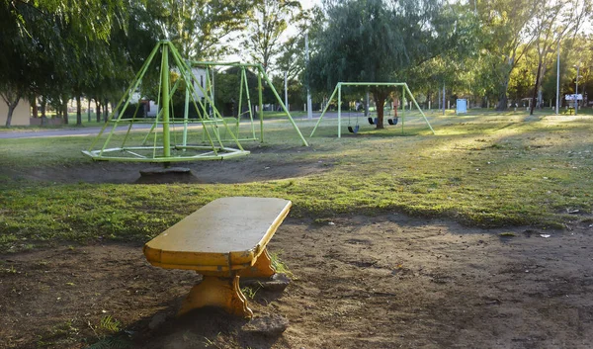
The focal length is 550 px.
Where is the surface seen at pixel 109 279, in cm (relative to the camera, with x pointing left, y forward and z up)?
(137, 402, -77)

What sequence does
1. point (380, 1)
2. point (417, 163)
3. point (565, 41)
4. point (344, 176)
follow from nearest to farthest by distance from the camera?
point (344, 176) → point (417, 163) → point (380, 1) → point (565, 41)

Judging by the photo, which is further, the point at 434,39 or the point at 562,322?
the point at 434,39

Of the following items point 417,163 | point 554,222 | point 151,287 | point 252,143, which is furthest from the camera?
point 252,143

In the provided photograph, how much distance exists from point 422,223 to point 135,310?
3.27 meters

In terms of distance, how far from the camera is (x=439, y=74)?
2448 centimetres

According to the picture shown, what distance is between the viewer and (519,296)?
3631mm

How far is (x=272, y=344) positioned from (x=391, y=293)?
125cm

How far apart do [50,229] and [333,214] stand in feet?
9.48

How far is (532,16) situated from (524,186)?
4622 centimetres

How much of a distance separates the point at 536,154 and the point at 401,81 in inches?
512

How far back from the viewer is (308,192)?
23.8 feet

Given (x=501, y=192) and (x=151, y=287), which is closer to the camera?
(x=151, y=287)

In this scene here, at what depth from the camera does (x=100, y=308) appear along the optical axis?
134 inches

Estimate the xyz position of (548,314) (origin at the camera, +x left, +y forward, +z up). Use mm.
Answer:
(-1515, 3305, -845)

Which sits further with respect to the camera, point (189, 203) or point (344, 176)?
point (344, 176)

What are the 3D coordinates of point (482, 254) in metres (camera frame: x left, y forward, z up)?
(-1.55, 4.57, -0.67)

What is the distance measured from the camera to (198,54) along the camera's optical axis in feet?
129

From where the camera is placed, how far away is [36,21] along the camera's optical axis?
25.6 feet

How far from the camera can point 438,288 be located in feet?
12.7

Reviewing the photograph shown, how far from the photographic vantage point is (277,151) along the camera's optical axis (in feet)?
48.3

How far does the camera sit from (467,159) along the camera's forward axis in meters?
11.0

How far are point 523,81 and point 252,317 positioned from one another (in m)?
73.5
